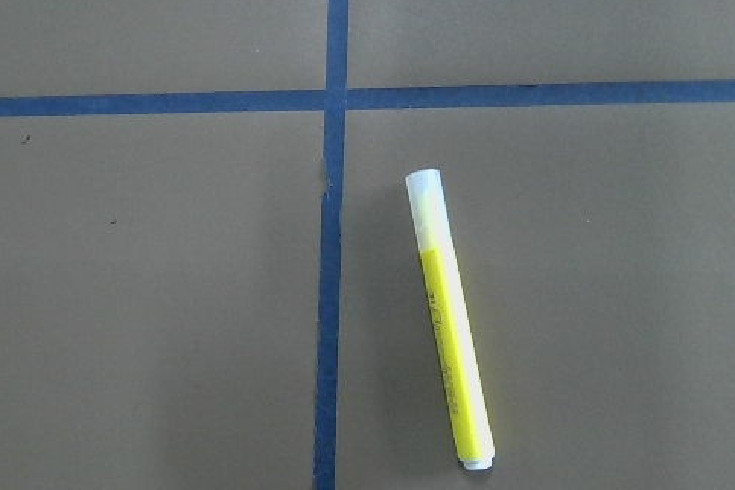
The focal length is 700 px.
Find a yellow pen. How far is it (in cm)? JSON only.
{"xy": [428, 206], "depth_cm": 31.5}
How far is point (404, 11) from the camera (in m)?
0.34
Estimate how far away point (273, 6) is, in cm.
34.8
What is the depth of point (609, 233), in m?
0.31
